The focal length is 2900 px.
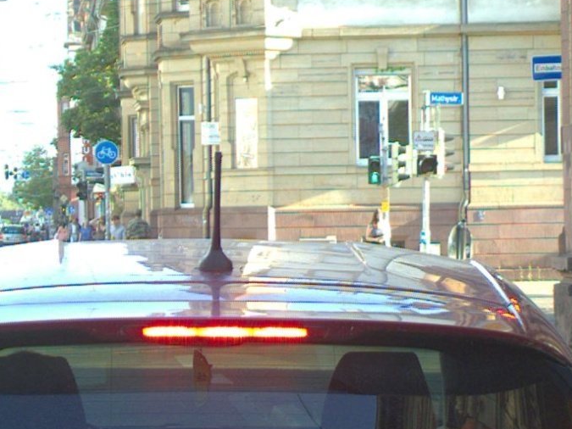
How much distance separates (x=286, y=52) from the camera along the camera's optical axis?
2463 inches

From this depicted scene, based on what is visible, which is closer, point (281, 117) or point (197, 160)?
point (281, 117)

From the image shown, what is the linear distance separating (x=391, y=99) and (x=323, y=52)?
1.82m

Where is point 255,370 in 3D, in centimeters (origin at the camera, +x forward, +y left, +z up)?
(444, 5, -24)

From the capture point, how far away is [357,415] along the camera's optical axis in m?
4.37

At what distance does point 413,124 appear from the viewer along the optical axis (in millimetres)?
63062

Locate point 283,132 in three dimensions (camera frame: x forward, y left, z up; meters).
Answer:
(63.05, 0.06, 1.76)

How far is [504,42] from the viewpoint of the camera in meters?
62.6

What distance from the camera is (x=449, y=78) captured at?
6277cm

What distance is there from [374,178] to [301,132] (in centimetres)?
186

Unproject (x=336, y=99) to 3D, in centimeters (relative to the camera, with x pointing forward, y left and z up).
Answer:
(6287, -111, 246)

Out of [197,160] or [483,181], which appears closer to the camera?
[483,181]

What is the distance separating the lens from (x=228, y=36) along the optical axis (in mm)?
63323

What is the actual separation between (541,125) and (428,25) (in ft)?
10.6

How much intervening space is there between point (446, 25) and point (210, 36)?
520cm

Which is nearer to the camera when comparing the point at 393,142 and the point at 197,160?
the point at 393,142

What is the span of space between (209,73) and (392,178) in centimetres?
826

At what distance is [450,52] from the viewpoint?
62733 mm

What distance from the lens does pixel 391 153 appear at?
63.1 metres

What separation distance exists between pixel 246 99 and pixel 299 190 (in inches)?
94.7

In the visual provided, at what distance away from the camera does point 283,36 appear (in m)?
62.2
